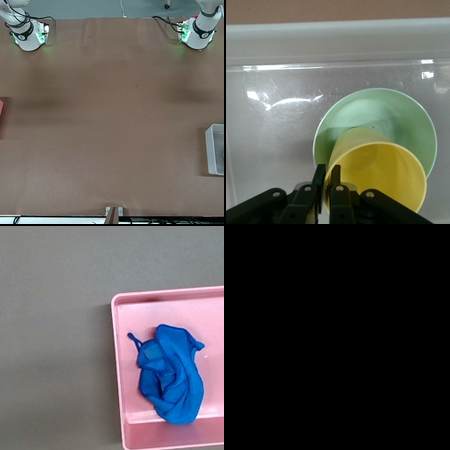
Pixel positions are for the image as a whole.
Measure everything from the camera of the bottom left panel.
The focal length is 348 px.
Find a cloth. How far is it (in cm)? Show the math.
Location: (172, 375)
Opposite edges: (162, 323), (183, 424)
Span in pixels = √((183 - 162)² + (424 - 323)²) = 103 px
Real span ≈ 17.7 cm
Distance from the camera = focal length × real span / span in pixels = 348 × 17.7 / 103 = 59.8 cm
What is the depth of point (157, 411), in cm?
60.3
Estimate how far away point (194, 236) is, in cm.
57.8
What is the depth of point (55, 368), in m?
0.618
